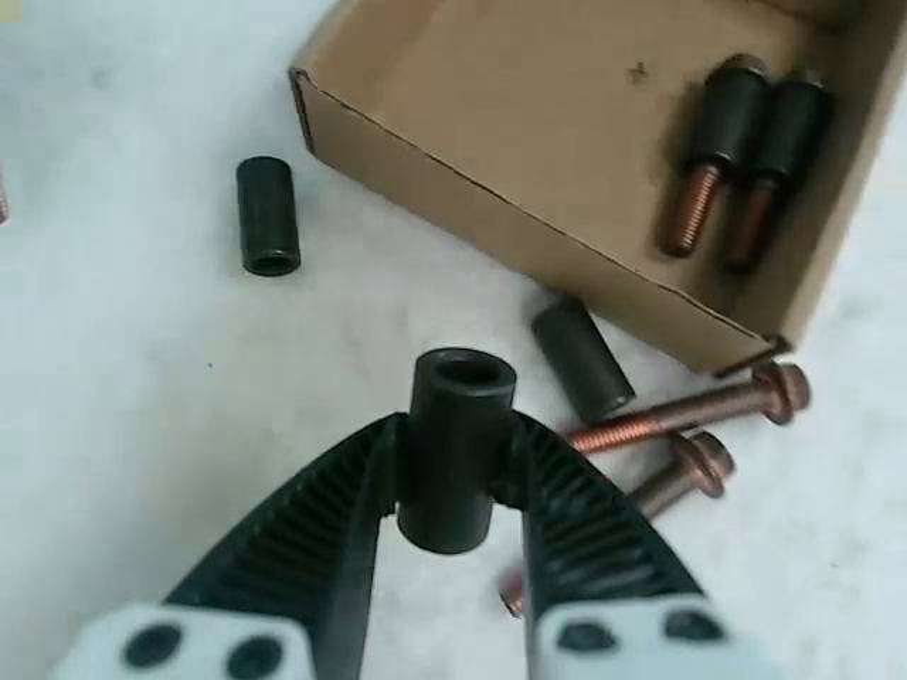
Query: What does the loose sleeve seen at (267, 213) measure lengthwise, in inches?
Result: It's 1.6 in long.
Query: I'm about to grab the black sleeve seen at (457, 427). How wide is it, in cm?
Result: 1.6 cm or so.
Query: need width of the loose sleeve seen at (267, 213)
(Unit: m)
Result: Best guess: 0.017 m.
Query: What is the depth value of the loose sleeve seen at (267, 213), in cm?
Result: Around 20.5 cm.
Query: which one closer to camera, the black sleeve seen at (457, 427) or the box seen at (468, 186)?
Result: The black sleeve, I think.
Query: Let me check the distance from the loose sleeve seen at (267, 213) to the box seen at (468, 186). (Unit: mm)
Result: About 69 mm.
